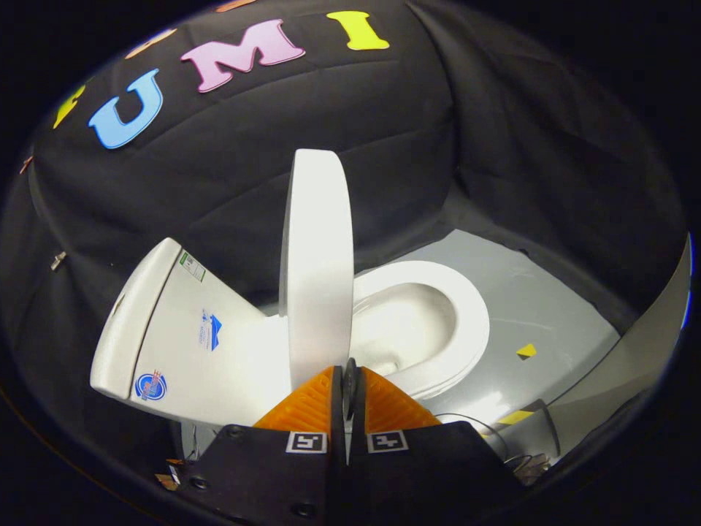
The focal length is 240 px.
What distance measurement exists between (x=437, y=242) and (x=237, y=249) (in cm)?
88.9

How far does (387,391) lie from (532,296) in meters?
0.942

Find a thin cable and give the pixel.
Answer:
[498,437]

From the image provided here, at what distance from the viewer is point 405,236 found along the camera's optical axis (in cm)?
112.6

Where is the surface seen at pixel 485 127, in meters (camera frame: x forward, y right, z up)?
(0.708, 0.549, 0.643)

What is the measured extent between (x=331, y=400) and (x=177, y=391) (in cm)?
28.0

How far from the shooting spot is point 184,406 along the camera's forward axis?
0.670 ft

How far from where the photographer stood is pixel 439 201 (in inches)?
42.52

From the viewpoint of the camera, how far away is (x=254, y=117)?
0.553 meters

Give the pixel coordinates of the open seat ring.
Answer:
(458,292)

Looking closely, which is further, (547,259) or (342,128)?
(547,259)

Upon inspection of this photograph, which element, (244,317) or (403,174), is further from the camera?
(403,174)

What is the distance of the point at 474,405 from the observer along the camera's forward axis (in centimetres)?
52.5

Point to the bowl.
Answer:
(403, 321)

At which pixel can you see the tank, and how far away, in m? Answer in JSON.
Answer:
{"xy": [166, 329], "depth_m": 0.256}

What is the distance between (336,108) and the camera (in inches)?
24.46

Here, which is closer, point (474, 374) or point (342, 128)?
point (474, 374)

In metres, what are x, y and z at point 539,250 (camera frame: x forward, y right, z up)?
(0.872, 0.897, 0.078)

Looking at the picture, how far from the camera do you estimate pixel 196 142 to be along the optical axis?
0.526m

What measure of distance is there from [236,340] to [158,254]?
23.9 centimetres

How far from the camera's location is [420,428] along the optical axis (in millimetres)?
65
